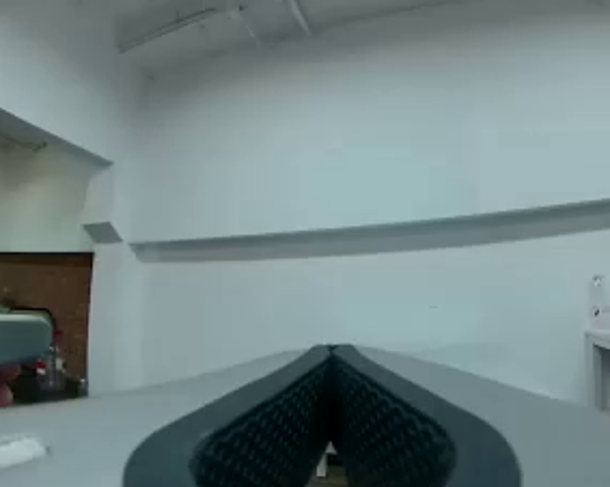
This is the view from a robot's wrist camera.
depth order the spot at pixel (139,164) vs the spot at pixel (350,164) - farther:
the spot at pixel (139,164)
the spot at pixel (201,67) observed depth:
2.52m
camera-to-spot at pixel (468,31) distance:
1.70m
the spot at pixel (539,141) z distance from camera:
1.48m
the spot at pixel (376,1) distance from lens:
1.86m
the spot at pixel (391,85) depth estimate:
1.86m
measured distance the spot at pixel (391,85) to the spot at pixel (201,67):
1.69m
